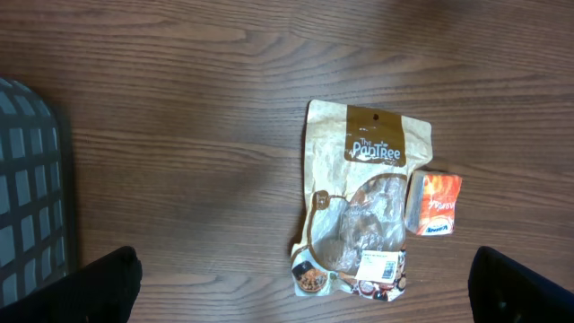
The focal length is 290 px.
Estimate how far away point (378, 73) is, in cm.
33.8
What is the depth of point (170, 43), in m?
0.308
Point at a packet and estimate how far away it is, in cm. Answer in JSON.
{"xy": [368, 144], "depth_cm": 32.0}
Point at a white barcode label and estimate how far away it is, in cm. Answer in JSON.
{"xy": [378, 267], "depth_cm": 33.6}
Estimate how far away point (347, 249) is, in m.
0.332
